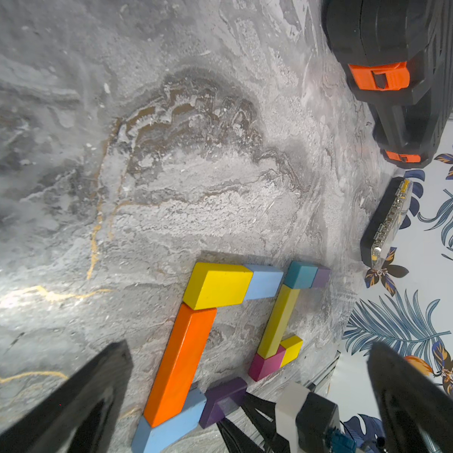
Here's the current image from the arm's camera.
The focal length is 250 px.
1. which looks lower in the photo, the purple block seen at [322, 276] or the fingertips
the fingertips
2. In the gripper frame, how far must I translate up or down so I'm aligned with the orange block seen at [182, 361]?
down by 0.093 metres
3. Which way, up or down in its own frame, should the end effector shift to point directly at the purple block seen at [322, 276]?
down
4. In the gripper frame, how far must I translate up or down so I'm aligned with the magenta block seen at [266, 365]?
down by 0.217 metres
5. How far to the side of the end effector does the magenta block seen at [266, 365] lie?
right by 0.022 metres
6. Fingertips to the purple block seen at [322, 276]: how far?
about 0.313 metres
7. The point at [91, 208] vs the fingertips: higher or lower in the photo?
higher
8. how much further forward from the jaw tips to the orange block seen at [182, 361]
about 0.063 metres
